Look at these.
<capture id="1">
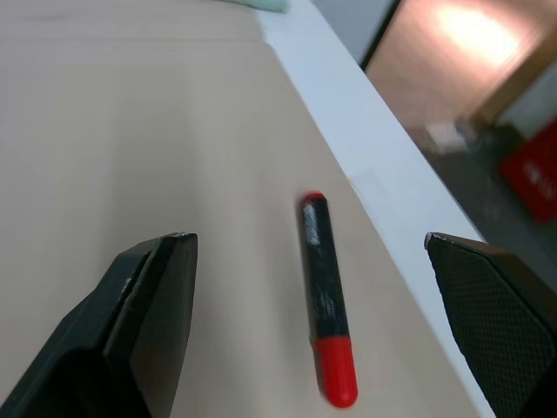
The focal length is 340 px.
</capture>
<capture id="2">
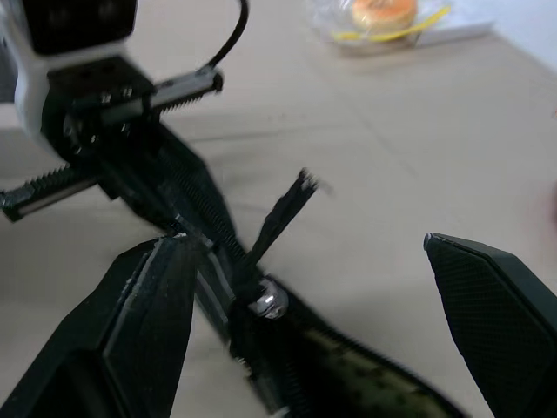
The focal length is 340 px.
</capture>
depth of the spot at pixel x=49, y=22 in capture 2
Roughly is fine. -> 134mm from the camera.
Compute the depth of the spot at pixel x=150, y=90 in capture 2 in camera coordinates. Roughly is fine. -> Estimated at 162mm.
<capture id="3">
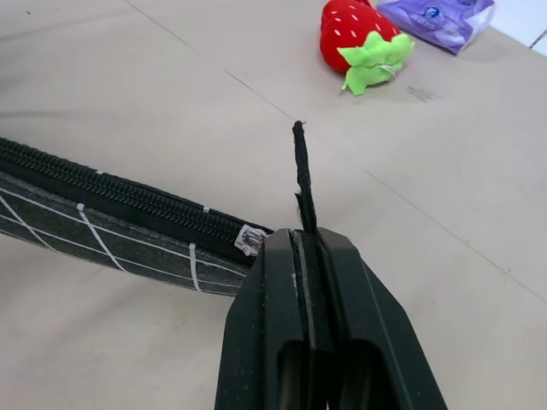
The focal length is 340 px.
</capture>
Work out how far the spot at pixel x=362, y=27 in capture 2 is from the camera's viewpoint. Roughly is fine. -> About 496mm from the camera.
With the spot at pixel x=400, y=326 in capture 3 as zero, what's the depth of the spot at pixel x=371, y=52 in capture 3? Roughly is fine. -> The spot at pixel x=371, y=52 in capture 3 is farther by 268mm.
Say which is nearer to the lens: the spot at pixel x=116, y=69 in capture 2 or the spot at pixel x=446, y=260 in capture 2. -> The spot at pixel x=446, y=260 in capture 2, by the look of it.
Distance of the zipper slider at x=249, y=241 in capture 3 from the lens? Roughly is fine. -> 109mm, roughly.
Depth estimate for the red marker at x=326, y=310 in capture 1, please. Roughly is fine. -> About 179mm from the camera.
